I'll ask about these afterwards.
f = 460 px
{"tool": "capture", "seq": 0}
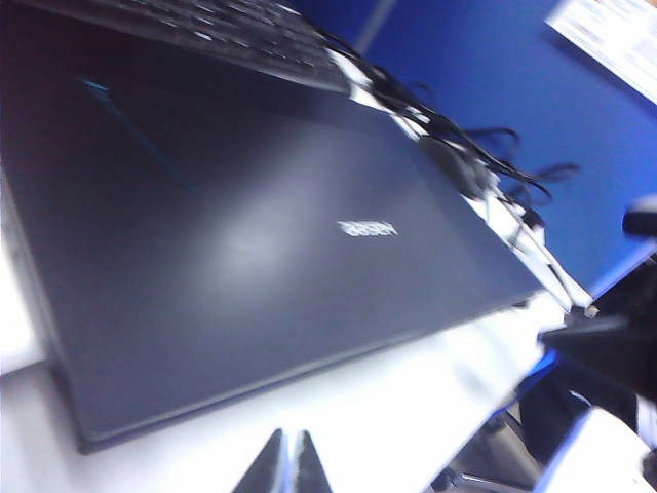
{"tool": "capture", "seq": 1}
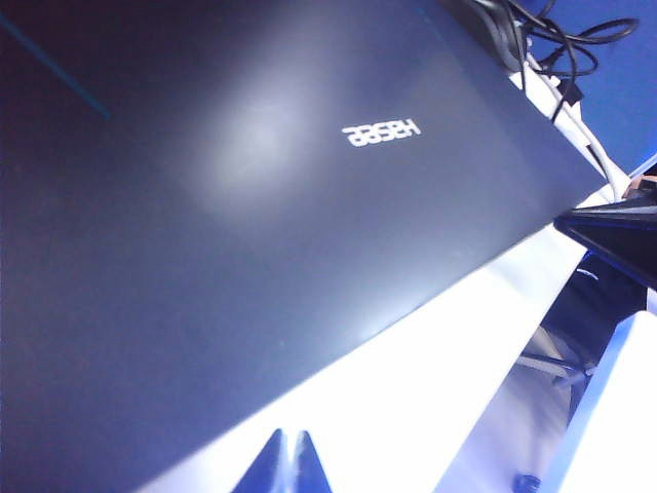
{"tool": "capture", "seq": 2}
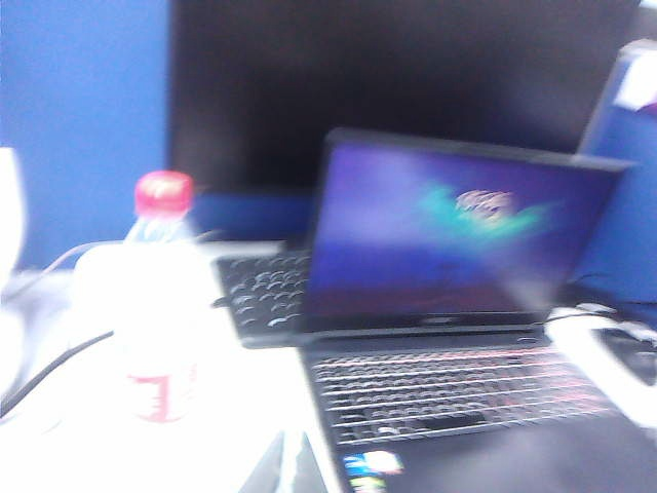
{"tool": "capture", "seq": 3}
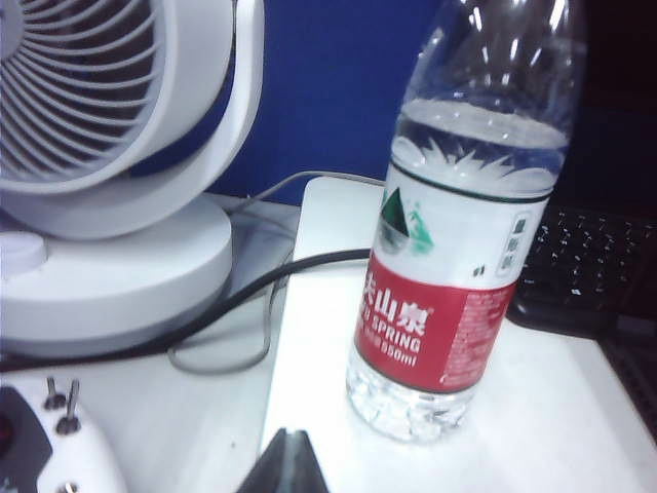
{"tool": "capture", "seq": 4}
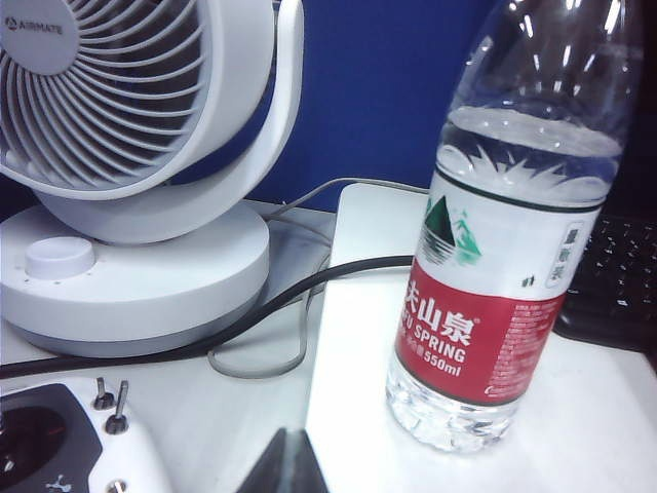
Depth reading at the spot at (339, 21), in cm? That's 47.3 cm.
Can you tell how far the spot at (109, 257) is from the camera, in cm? The depth is 32.7 cm.
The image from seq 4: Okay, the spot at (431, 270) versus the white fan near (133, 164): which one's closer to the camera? Pretty sure it's the spot at (431, 270).
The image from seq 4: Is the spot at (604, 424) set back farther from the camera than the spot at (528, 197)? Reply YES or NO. YES.
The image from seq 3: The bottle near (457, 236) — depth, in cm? 16.9 cm or so.
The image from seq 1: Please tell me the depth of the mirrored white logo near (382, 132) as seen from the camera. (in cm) The camera is 20.6 cm from the mirrored white logo near (382, 132).
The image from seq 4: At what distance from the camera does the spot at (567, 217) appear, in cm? It's 16.0 cm away.
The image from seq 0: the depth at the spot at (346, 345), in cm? Estimated at 21.6 cm.
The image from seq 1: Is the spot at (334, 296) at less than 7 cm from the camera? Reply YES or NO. NO.
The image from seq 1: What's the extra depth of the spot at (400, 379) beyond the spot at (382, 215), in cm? The spot at (400, 379) sits 6.1 cm further back.
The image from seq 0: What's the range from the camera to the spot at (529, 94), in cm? The camera is 72.0 cm from the spot at (529, 94).
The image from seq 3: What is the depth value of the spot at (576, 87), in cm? The spot at (576, 87) sits about 15.7 cm away.
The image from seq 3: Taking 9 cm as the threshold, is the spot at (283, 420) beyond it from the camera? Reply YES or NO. YES.
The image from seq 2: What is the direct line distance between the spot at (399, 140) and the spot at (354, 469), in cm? I'd say 29.0 cm.
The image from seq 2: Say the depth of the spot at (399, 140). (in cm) It's 43.1 cm away.
